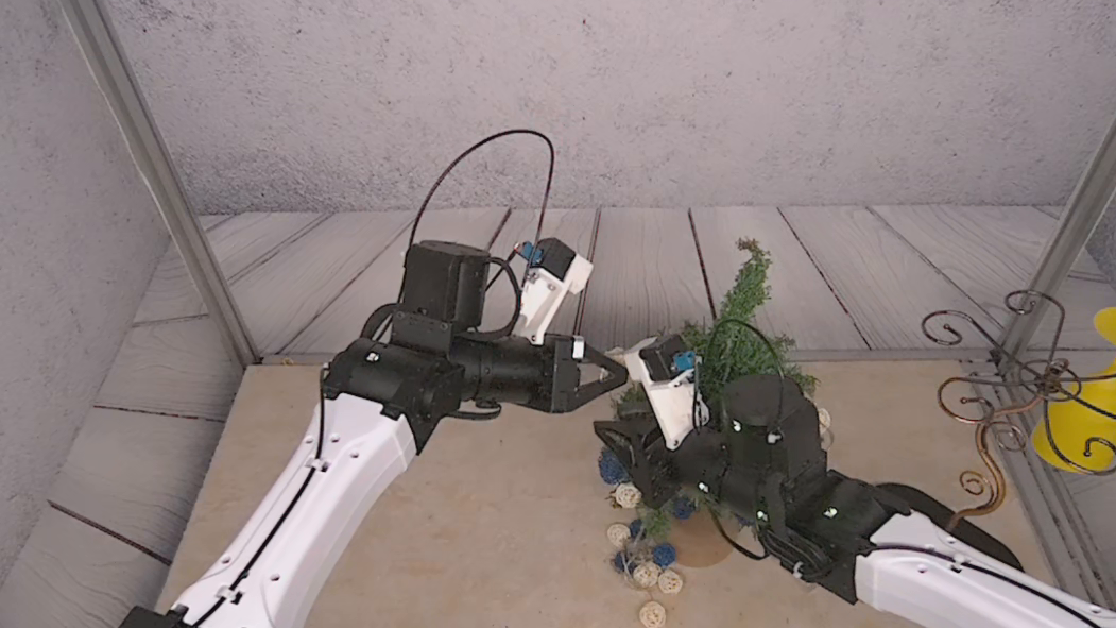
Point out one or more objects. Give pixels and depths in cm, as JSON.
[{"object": "black metal glass rack", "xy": [1022, 355], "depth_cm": 124.2}]
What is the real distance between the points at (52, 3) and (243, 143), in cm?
22.9
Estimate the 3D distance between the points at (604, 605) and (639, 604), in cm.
4.3
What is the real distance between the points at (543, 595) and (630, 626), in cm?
11.4
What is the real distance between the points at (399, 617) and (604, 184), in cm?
60.9
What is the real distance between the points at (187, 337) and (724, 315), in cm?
76.1
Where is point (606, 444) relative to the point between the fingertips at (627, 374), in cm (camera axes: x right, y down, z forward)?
-1.9, 6.5, 0.7
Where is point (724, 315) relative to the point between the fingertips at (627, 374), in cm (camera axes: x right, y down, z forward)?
9.2, -5.6, 1.0
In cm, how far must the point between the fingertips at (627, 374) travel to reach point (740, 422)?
17.3
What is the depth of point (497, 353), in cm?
65.9
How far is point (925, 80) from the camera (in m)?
0.945
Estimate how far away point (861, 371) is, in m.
1.226
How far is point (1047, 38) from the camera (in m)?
0.916
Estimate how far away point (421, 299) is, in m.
0.603
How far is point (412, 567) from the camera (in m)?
1.012
